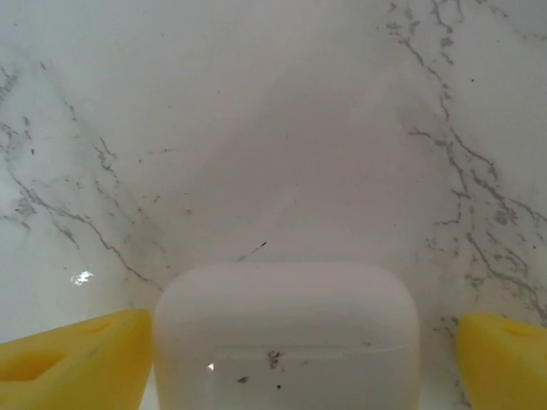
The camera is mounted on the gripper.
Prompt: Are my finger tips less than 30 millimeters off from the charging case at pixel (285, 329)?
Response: Yes.

